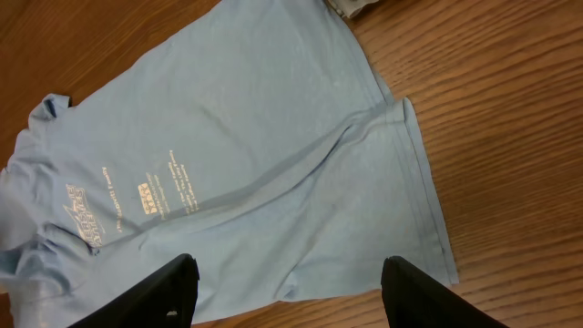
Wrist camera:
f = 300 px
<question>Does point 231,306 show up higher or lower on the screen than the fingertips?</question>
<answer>lower</answer>
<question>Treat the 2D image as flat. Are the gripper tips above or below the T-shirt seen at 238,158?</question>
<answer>below</answer>
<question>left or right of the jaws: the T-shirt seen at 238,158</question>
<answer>left</answer>
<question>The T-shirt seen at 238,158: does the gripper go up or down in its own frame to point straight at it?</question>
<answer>down</answer>
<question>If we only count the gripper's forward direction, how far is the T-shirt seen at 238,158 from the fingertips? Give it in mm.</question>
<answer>240</answer>
